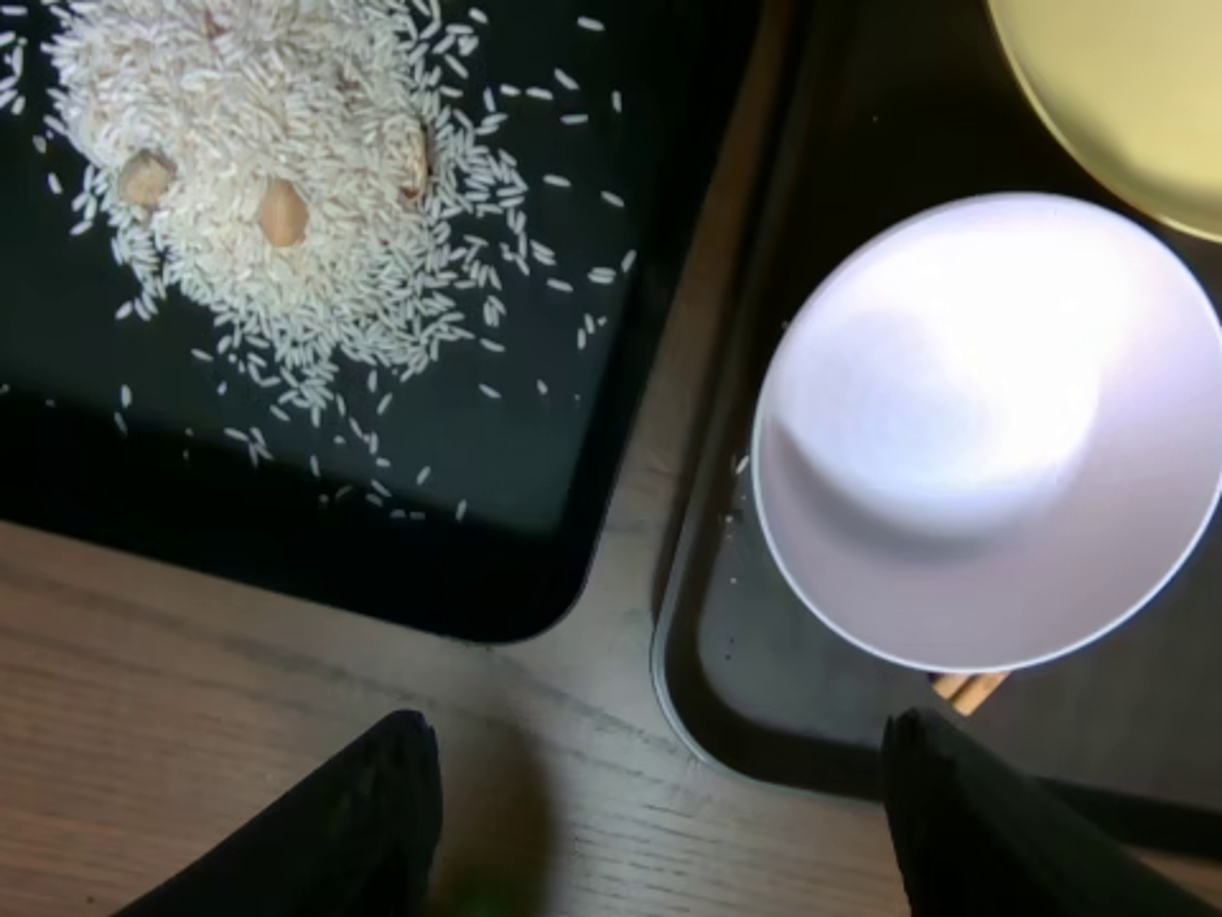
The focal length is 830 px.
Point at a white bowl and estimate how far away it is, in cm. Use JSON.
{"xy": [996, 408], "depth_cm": 24.2}
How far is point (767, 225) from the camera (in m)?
0.229
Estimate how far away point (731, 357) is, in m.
0.238
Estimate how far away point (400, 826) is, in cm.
8.6
